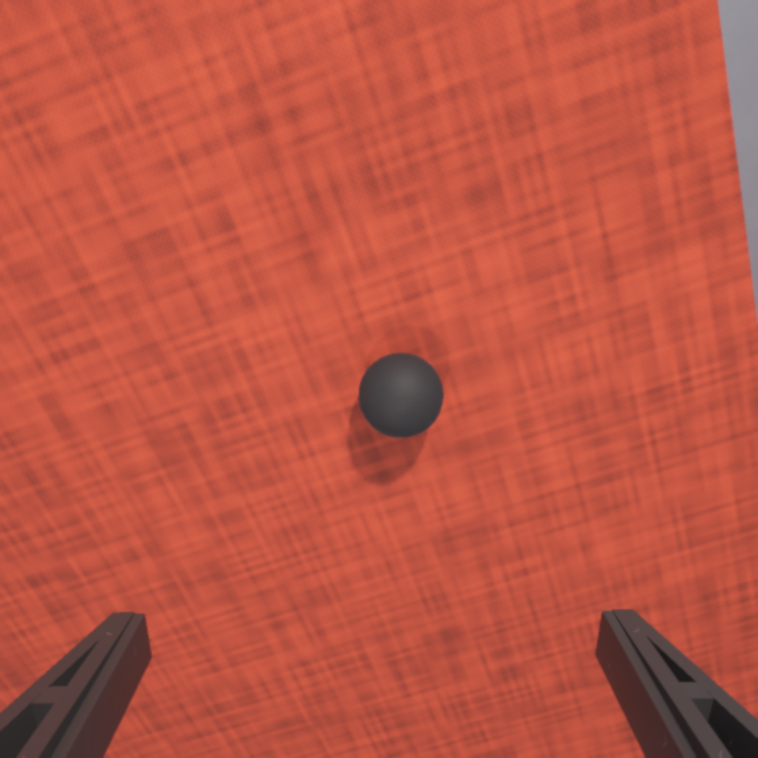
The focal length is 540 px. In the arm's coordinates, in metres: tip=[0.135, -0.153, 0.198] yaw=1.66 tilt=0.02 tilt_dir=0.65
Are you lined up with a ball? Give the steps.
Ball: pixel (401, 395)
Spot straight below the gripper: (371, 418)
Error right in the picture ≈ 0.012 m
Error up in the picture ≈ 0.013 m
Picture right, in the arm's axes = (cos(yaw), sin(yaw)) = (cos(1.66), sin(1.66)) = (-0.089, 0.996)
Picture up, in the arm's axes = (-sin(yaw), cos(yaw)) = (-0.996, -0.089)
Move = error right * picture right + error up * picture up = 0.012 * (-0.089, 0.996) + 0.013 * (-0.996, -0.089) = (-0.014, 0.011) m
Target = tip + move = (0.135, -0.153) + (-0.014, 0.011) = (0.121, -0.142) m
Length of the move = sqrt((-0.014)^2 + 0.011^2) = 0.018 m
Lined up (within 0.02 m)? 0.018 < 0.02, so yes
